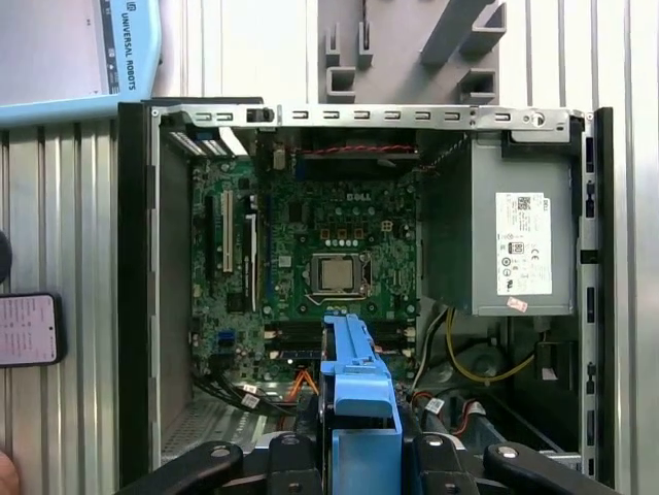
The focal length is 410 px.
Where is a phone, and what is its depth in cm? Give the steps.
Location: (28, 328)
Endpoints: (32, 293), (32, 366)
Apparent size = 366 − 293 = 73 px
True size ≈ 8.0 cm
Depth = focal length × true size ÷ apparent size = 410 × 8.0 ÷ 73 = 44.9 cm
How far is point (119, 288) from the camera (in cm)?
28.3
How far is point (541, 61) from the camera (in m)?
0.470
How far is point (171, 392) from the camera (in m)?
0.378
